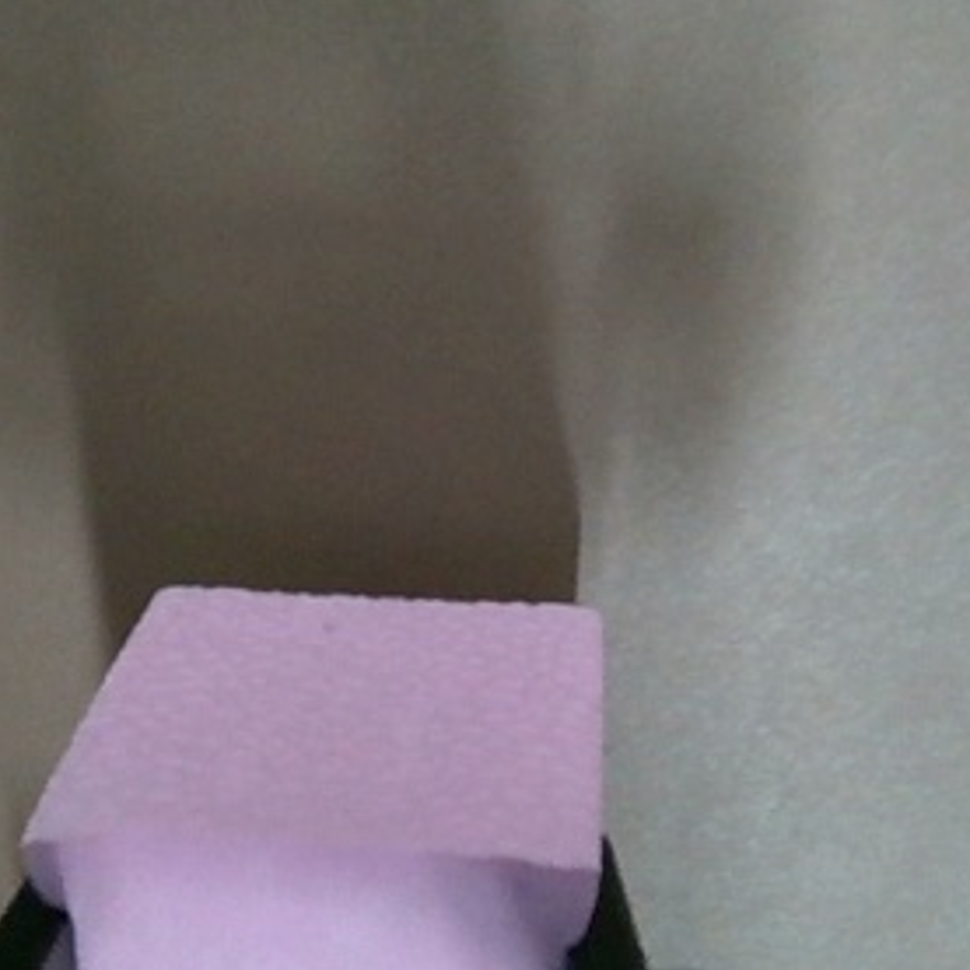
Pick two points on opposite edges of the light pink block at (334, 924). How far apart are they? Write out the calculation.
Physical size ≈ 5.1 cm
Edge pixels: (75, 924), (583, 924)
Apparent size = 583 - 75 = 508 px
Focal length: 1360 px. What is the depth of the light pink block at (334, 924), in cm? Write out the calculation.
Depth = focal length × physical size / apparent size = 1360 × 5.1 / 508 = 13.7 cm
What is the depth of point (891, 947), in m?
0.21
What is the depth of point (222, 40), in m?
0.18
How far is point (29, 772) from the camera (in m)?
0.21
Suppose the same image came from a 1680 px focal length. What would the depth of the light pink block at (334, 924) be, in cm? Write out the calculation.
Depth = focal length × physical size / apparent size = 1680 × 5.1 / 508 = 16.9 cm
